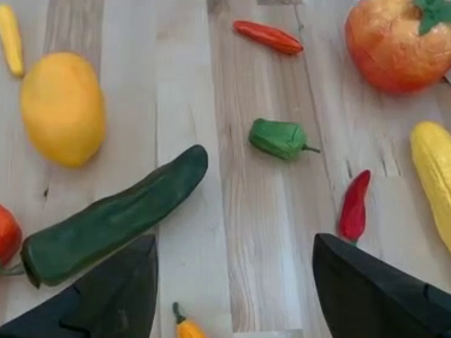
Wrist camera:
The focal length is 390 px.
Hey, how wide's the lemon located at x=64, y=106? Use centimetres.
Just about 5.1 centimetres.
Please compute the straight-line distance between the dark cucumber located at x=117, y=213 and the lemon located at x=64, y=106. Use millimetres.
About 72 millimetres.
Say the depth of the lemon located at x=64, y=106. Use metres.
Approximately 0.236 metres.
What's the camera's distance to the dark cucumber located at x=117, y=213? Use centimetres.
The depth is 23.3 centimetres.
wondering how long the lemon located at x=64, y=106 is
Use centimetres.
around 7.3 centimetres
